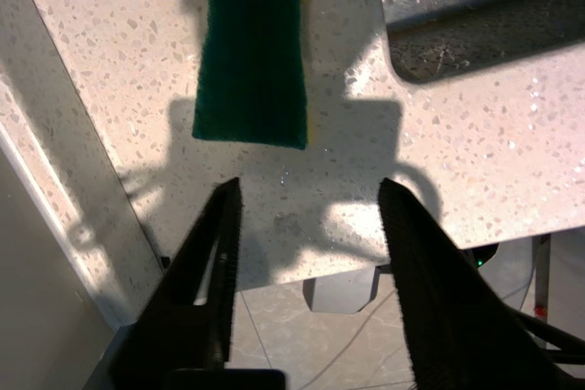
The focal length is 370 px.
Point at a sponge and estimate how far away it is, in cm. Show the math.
Pixel: (250, 111)
Edges: (201, 65), (303, 74)
Size in pixels = sqrt((303 - 201)^2 + (74 - 65)^2) = 102 px
Physical size ≈ 4.6 cm
Depth = focal length * physical size / size in pixels = 370 * 4.6 / 102 = 16.7 cm
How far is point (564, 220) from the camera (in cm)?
20.6
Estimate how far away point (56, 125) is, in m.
0.172
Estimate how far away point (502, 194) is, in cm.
20.1
